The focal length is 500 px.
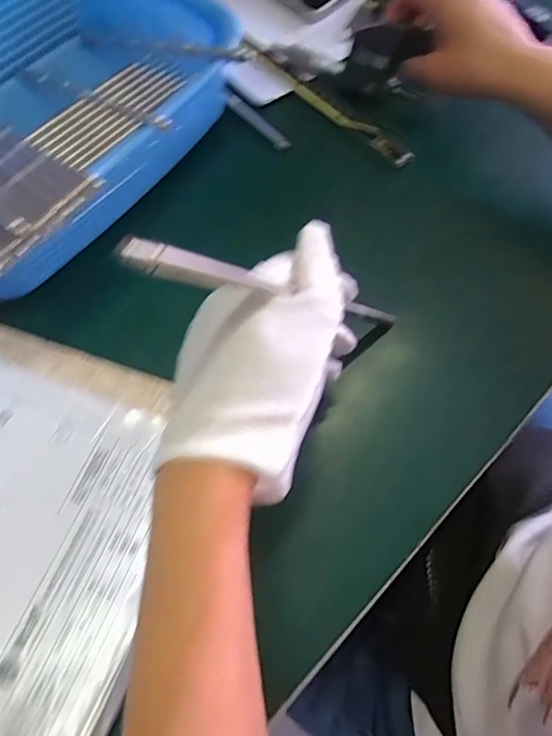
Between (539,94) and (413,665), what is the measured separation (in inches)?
16.57

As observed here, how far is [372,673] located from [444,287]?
0.332m

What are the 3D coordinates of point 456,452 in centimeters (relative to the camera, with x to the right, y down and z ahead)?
(19.8, 9.0, 54.9)

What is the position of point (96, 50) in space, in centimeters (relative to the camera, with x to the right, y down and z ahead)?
(-15.3, -27.2, 41.3)

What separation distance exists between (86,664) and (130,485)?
0.269 ft

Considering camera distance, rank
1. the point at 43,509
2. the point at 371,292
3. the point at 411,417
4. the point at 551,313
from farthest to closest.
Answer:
the point at 411,417 → the point at 371,292 → the point at 551,313 → the point at 43,509

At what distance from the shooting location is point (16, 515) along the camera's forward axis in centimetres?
28.3

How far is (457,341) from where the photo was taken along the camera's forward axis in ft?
1.655

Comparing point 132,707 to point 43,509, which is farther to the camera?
point 43,509

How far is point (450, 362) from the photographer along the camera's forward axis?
51.8cm

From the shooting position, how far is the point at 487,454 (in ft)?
1.764

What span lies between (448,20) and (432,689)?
481 millimetres

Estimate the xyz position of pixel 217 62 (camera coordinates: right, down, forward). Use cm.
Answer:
(-3.9, -20.6, 32.3)

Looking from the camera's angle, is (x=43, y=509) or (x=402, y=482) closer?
(x=43, y=509)

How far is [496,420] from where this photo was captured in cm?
52.6

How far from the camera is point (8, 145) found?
34.0cm

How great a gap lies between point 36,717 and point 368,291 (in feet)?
1.319

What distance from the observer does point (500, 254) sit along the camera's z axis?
16.61 inches

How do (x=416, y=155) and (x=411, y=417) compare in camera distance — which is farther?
(x=411, y=417)

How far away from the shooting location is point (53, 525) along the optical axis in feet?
0.919

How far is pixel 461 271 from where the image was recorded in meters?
0.450

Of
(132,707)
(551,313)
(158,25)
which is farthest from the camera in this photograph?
(551,313)

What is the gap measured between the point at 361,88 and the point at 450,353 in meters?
0.271
